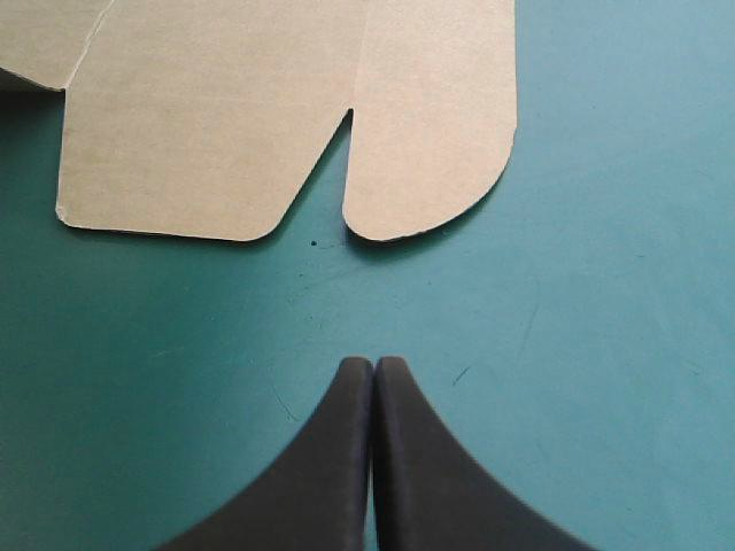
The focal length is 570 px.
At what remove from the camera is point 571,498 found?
0.668ft

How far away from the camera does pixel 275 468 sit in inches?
3.04

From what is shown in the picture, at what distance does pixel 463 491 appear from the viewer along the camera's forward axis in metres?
0.072

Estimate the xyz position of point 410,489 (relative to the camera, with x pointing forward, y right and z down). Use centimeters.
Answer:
(7.2, 0.6, 3.1)

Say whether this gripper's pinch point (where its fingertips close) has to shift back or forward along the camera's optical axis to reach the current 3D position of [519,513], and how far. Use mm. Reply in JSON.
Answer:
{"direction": "back", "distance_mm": 55}

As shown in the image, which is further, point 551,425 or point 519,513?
point 551,425

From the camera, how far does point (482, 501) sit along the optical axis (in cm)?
7.0

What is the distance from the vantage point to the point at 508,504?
0.230ft

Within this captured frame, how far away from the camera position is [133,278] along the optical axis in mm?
273

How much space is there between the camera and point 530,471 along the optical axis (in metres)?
0.208

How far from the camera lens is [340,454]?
0.081 metres

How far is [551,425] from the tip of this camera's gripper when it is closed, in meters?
0.120

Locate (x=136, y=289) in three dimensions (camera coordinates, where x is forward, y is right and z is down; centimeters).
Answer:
(27.0, -10.9, 1.9)

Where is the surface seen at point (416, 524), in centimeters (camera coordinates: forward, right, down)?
(6.4, 0.6, 3.1)

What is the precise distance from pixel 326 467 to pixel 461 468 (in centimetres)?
1.9

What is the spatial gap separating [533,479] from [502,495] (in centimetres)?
15.1

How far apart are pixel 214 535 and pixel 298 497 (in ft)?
0.039

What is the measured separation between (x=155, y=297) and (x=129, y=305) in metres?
0.013

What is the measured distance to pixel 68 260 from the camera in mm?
281

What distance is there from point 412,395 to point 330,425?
18 millimetres
